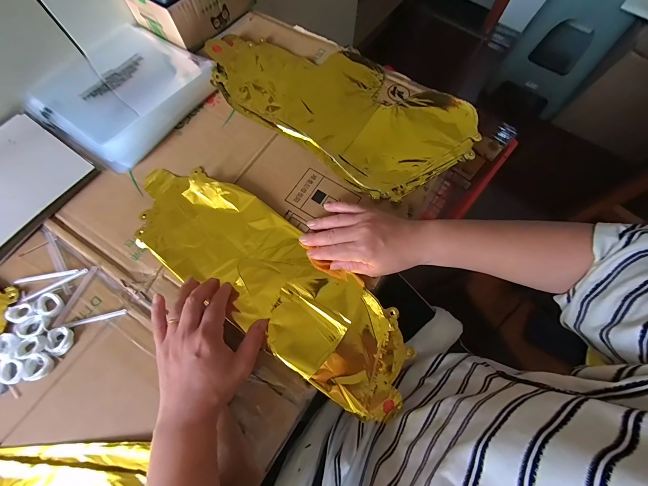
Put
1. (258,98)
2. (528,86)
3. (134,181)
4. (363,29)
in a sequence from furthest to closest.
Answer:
(528,86), (363,29), (258,98), (134,181)

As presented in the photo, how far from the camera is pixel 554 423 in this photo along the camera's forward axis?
197mm

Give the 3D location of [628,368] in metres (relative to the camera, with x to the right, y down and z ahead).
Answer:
(0.240, 0.099, 0.216)

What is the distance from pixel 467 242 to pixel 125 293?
425 mm

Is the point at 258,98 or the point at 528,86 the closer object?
the point at 258,98

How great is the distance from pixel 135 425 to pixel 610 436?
414 millimetres

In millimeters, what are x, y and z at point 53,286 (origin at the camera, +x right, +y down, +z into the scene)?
(-342, 54, 347)

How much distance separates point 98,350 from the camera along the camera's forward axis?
325 mm

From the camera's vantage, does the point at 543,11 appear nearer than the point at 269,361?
No

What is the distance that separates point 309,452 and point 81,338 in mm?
355

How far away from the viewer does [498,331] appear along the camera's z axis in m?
0.693

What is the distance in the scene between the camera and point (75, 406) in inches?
12.03

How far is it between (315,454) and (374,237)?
359 millimetres

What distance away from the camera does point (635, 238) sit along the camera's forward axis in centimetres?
25.8

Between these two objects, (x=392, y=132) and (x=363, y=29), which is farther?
(x=363, y=29)

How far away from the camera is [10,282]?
35.3 cm

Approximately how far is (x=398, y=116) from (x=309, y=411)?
20.98 inches

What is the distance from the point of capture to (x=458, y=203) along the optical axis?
89.8cm

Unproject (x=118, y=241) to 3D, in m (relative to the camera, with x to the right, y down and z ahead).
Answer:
(-0.279, -0.002, 0.371)

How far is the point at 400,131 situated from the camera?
17.21 inches

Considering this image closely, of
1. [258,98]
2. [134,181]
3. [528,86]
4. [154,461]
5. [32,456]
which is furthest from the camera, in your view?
[528,86]

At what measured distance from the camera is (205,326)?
0.281 m

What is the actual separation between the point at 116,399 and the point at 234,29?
0.616 metres
